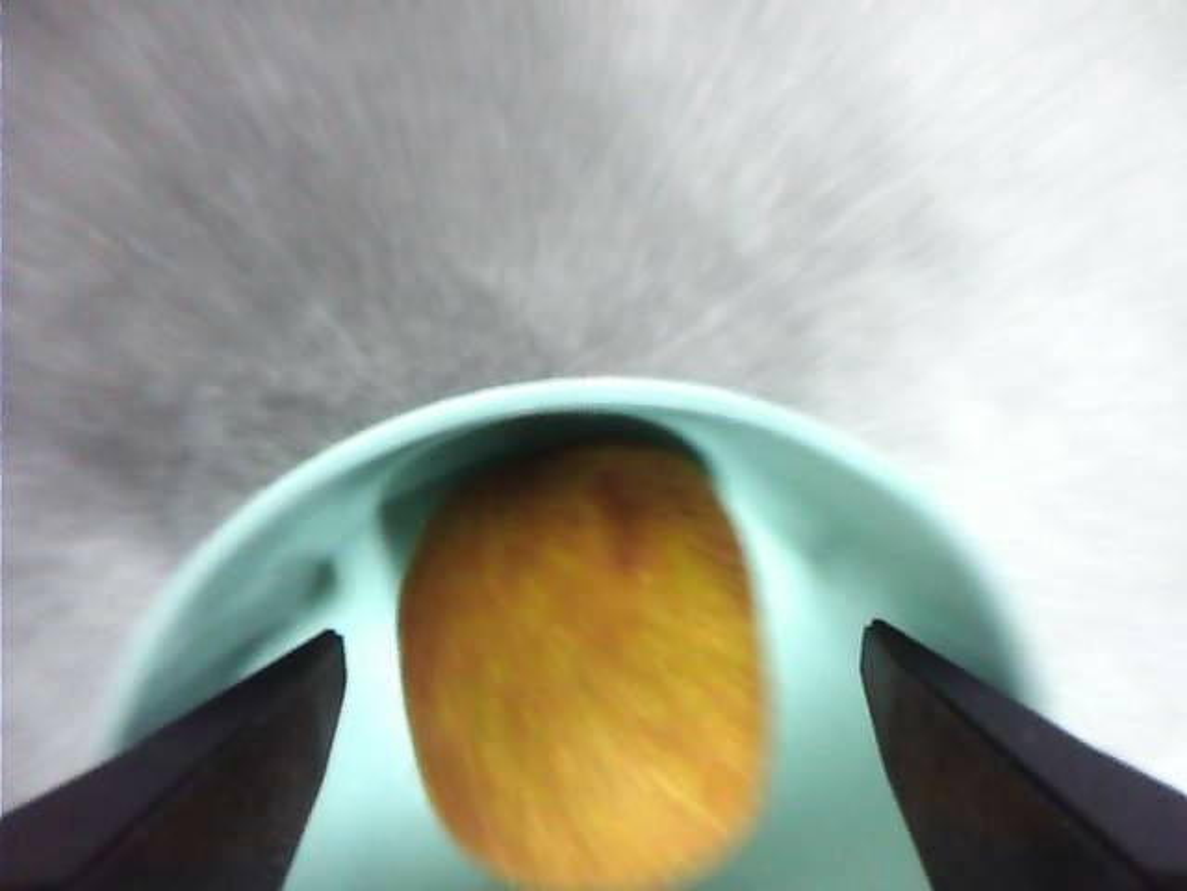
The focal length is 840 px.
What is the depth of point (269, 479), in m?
0.148
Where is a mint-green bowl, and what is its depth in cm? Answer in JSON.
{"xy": [872, 539], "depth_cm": 15.6}
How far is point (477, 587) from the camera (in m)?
0.118
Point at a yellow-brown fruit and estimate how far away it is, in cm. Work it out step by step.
Pixel: (585, 650)
Edge pixels: (405, 698), (759, 643)
Span in pixels = √((759 − 405)² + (698 − 643)²) = 358 px
Actual span ≈ 5.2 cm
Distance = focal length × actual span / span in pixels = 840 × 5.2 / 358 = 12.2 cm
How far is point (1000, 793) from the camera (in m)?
0.086
